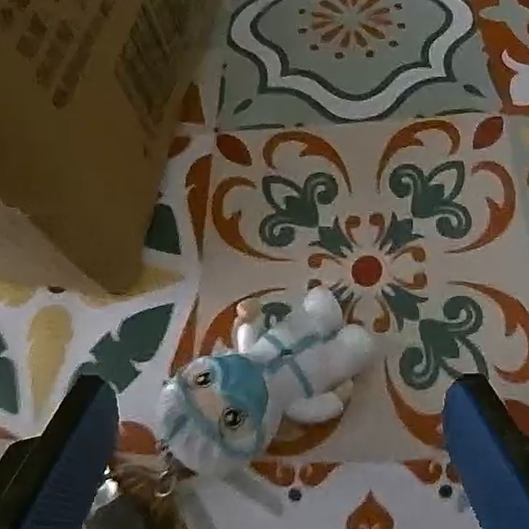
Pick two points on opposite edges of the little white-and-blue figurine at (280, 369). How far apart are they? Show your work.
Actual size ≈ 5.1 cm
Edge pixels: (183, 466), (341, 309)
Apparent size = √((341 − 183)² + (466 − 309)²) = 223 px
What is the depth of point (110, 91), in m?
0.135
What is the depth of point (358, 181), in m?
0.166
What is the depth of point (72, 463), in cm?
9.0
